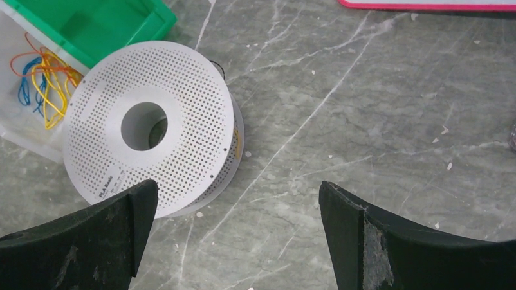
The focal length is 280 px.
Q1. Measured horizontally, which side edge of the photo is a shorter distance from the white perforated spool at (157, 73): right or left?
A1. left

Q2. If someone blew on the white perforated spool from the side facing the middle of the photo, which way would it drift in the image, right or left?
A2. left

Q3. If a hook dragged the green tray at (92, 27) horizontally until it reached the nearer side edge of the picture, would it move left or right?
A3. left

